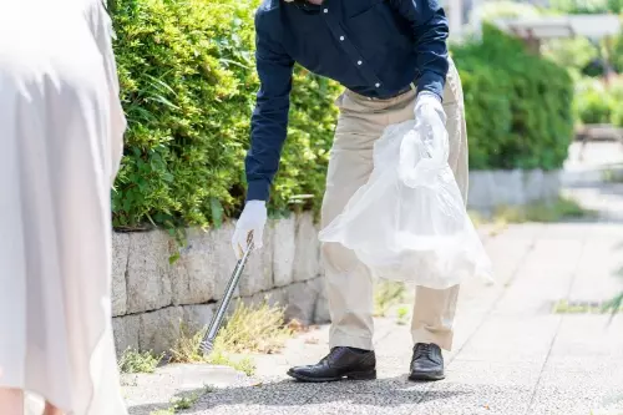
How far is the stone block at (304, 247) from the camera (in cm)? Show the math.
Edge pixels: (306, 212), (306, 280)
Physical size ~ 35.6 cm
Size in pixels = 280 - 212 = 68 px
Focal length ~ 2490 px
Distance from the camera = focal length * physical size / size in pixels = 2490 * 35.6 / 68 = 1303.6 cm
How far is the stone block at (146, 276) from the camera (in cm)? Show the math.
Edge pixels: (146, 232), (148, 310)
Physical size ~ 33.0 cm
Size in pixels = sqrt((148 - 146)**2 + (310 - 232)**2) = 78 px
Distance from the camera = focal length * physical size / size in pixels = 2490 * 33.0 / 78 = 1053.5 cm
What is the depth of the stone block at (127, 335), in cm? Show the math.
Edge pixels: (120, 316), (120, 356)
Physical size ~ 16.5 cm
Size in pixels = 356 - 316 = 40 px
Distance from the camera = focal length * physical size / size in pixels = 2490 * 16.5 / 40 = 1027.1 cm
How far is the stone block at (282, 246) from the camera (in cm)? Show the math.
Edge pixels: (284, 218), (284, 285)
Physical size ~ 33.6 cm
Size in pixels = 285 - 218 = 67 px
Distance from the camera = focal length * physical size / size in pixels = 2490 * 33.6 / 67 = 1248.7 cm
